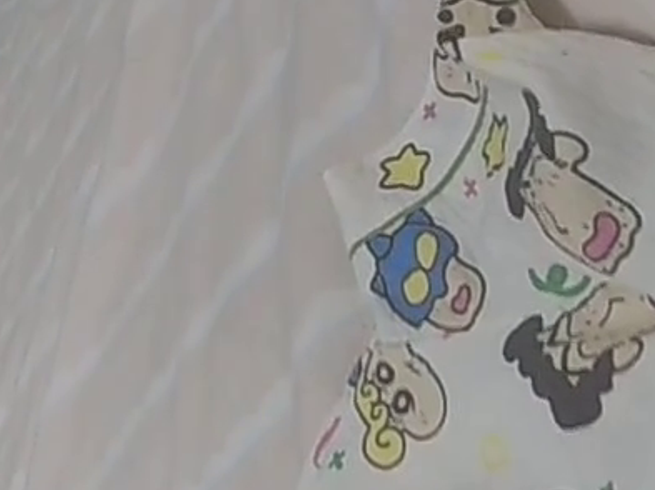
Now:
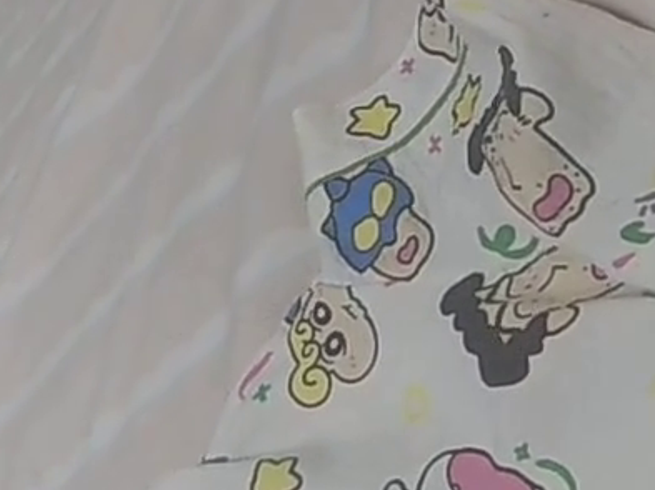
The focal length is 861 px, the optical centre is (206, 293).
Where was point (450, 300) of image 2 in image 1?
[512, 346]
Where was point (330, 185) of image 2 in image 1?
[372, 243]
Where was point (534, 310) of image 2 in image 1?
[598, 348]
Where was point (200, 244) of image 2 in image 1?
[250, 313]
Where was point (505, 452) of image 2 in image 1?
out of view
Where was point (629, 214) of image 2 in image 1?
out of view
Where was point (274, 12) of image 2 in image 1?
[285, 70]
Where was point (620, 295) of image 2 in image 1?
out of view
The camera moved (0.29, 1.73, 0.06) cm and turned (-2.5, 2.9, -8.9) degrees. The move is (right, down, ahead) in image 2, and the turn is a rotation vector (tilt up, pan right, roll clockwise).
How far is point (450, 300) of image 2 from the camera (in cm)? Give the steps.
Same point in image 1: (512, 346)
Lens distortion: too large to triangulate
Depth by eye ≈ 27.4 cm
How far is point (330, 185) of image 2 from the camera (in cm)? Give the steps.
Same point in image 1: (372, 243)
Lens distortion: small
Without the rotation = (372, 243) rotated by (2.5, -2.9, 8.9) degrees = (336, 229)
Disparity in y = 229 − 185 = 44 px
Pixels from centre = 229 − 293 = -64 px
Depth = (focal length × move down − pixels from centre × move ahead) ÷ disparity = (861 × 1.73 − (-64) × 0.06) ÷ 44 = (1489.53 − (-3.84)) ÷ 44 = 1493.37 ÷ 44 = 33.9 cm
